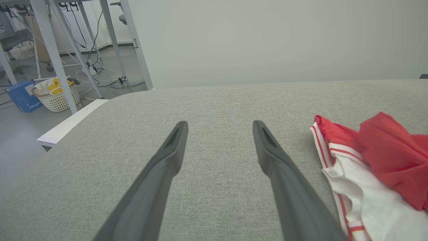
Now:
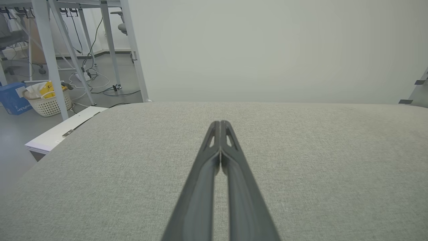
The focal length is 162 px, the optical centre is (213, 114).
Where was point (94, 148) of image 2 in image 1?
[98, 138]
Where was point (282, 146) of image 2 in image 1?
[295, 127]
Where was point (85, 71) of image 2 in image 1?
[90, 65]
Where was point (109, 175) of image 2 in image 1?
[114, 164]
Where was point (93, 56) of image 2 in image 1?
[97, 50]
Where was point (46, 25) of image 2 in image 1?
[45, 19]
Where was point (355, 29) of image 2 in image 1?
out of view
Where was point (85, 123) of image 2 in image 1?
[89, 114]
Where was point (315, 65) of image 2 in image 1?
[328, 40]
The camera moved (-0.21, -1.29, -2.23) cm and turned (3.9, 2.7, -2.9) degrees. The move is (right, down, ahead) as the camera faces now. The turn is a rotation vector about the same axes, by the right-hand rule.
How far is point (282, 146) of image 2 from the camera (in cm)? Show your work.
In image 1: (295, 127)
Lens distortion: small
Without the rotation = (295, 127) rotated by (-3.9, -2.7, 2.9) degrees = (285, 142)
Disparity in y = 142 − 146 = -4 px, too small to triangulate
Estimated depth ≈ 29.8 cm
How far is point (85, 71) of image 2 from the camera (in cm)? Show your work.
In image 1: (90, 65)
Lens distortion: too large to triangulate
Estimated depth ≈ 183.7 cm
